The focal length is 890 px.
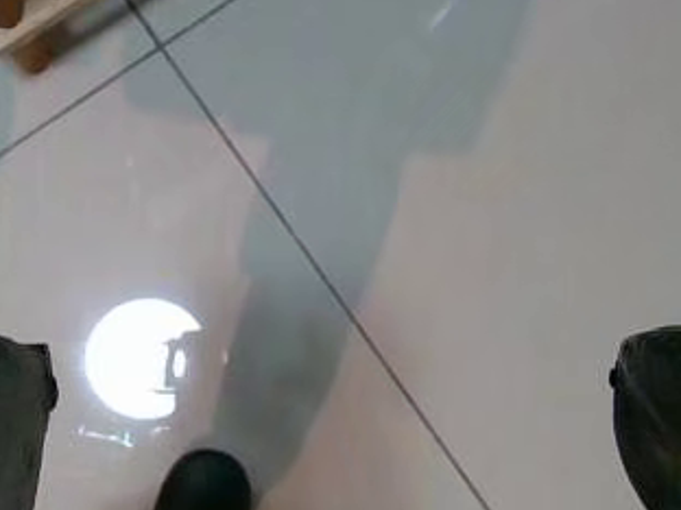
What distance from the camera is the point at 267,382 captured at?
640 mm

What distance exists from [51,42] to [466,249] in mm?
350

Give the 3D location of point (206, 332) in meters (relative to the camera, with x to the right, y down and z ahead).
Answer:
(-0.102, 0.058, 0.643)

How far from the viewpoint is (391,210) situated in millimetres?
663

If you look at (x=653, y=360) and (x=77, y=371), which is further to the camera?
(x=77, y=371)

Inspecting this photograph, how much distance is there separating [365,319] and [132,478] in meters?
0.21

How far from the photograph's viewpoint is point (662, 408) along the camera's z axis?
92 mm

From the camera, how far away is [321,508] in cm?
64.4

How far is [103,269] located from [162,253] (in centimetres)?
4.5

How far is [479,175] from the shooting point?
67.5 centimetres

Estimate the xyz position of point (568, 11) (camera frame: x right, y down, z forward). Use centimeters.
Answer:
(17.3, -18.6, 69.6)

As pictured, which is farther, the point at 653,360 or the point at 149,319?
the point at 149,319

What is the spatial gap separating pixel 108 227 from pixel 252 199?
0.11m

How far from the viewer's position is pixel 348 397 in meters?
0.65

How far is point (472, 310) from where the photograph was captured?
66.4 centimetres

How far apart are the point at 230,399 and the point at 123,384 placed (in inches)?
3.20

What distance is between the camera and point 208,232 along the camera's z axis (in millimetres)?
645

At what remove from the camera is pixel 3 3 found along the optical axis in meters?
0.53

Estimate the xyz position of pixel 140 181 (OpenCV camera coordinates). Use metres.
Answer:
(-0.149, -0.054, 0.638)

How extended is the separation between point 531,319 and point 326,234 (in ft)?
0.55

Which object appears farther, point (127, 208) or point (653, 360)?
point (127, 208)
